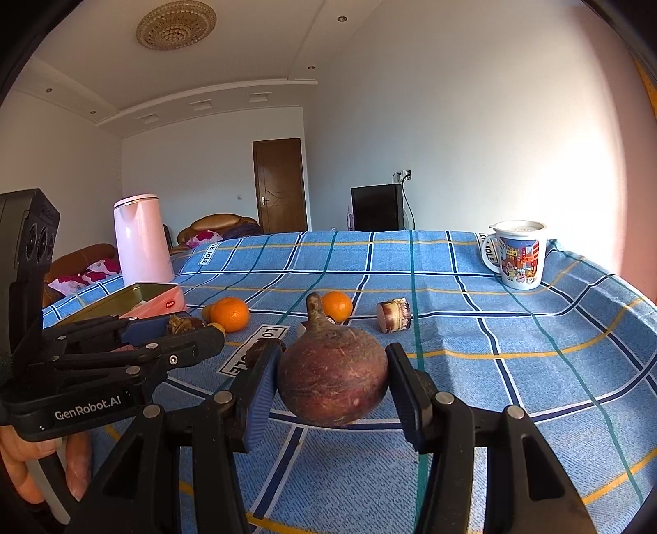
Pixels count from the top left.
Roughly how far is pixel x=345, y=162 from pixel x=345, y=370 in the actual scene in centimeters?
roughly 293.5 centimeters
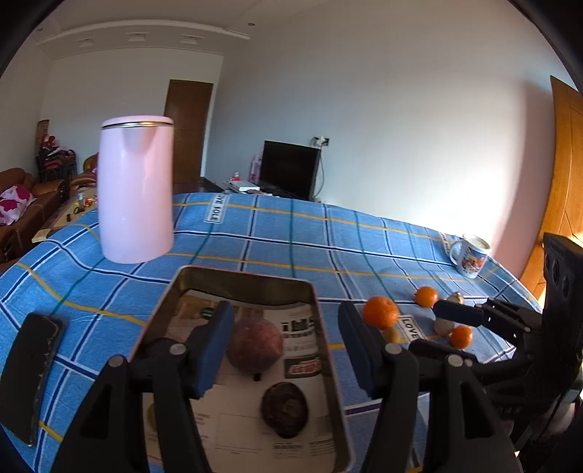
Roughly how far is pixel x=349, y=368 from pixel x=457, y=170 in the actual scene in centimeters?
roughly 131.7 centimeters
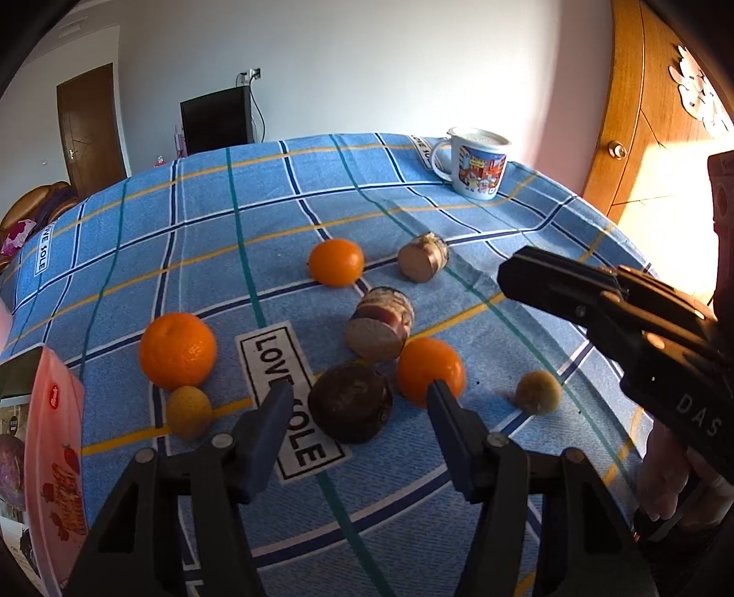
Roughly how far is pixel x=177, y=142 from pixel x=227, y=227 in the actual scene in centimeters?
roughly 226.1 centimeters
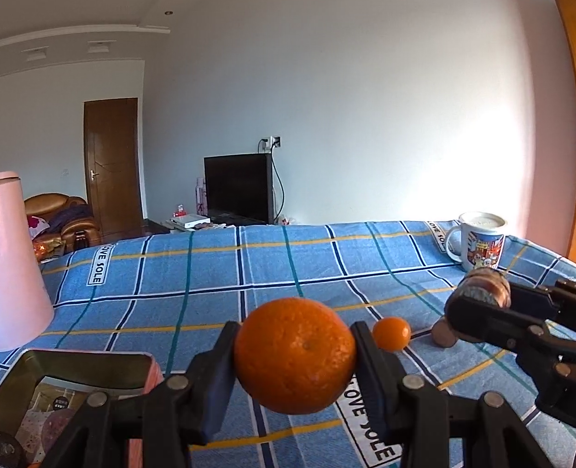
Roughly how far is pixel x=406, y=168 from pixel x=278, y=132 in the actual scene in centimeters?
roughly 89.4 centimeters
